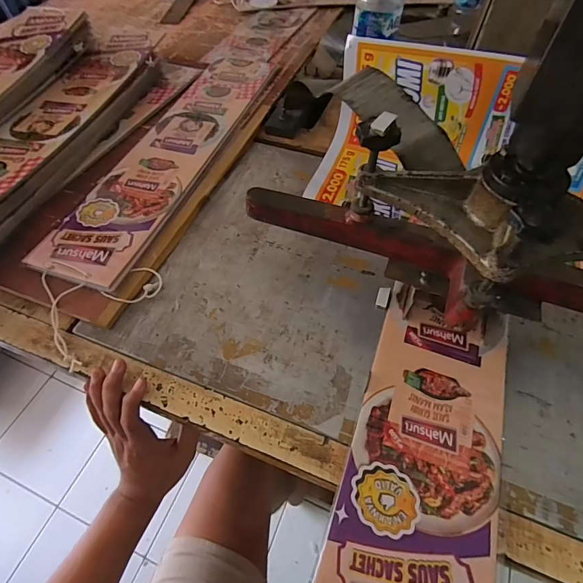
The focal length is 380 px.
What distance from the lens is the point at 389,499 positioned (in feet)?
1.06

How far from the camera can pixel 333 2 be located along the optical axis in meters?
0.94

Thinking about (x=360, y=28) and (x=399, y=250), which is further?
(x=360, y=28)

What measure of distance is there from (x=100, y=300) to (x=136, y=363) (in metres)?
0.09

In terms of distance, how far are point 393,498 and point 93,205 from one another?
49.3 centimetres

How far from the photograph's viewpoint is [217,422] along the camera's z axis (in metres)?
0.36

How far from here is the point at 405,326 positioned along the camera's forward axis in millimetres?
423

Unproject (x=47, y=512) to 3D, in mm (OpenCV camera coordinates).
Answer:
(-716, 646, 1091)

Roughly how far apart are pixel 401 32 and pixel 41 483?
5.001ft

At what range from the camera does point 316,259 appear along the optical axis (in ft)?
1.57

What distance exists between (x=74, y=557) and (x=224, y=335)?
0.28 meters

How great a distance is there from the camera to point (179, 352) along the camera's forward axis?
1.307ft

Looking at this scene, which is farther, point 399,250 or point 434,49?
point 434,49

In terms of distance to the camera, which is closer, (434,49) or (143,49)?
(434,49)

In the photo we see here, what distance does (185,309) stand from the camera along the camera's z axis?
431 mm

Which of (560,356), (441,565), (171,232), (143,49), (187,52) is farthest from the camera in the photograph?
(187,52)

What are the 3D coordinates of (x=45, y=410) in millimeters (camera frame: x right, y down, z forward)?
(-814, 391, 1221)

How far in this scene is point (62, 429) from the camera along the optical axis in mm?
1193

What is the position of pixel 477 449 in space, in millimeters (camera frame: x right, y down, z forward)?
(166, 141, 350)

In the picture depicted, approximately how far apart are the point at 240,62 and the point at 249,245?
18.36 inches

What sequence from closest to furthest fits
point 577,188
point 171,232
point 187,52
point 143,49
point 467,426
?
point 467,426 → point 171,232 → point 577,188 → point 143,49 → point 187,52

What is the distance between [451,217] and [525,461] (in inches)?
8.92

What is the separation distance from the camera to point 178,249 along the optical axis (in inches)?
18.91
